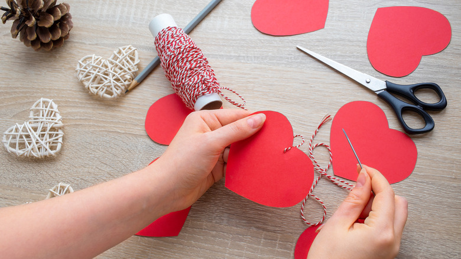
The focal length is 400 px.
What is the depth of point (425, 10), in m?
0.437
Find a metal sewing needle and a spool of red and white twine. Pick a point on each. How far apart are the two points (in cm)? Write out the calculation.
Metal sewing needle: at (356, 155), depth ≈ 38.9 cm
Spool of red and white twine: at (187, 67), depth ≈ 40.1 cm
Difference across the image ≈ 18.8 cm
Depth difference = 40.1 − 38.9 = 1.2 cm
Straight-line distance = √(difference across the image² + depth difference²) = √(18.8² + 1.2²) = 18.8 cm
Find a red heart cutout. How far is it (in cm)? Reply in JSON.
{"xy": [270, 166], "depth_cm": 37.3}
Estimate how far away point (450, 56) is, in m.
0.425
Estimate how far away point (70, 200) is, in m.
0.343
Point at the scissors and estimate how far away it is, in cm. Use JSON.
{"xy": [393, 88], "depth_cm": 41.4}
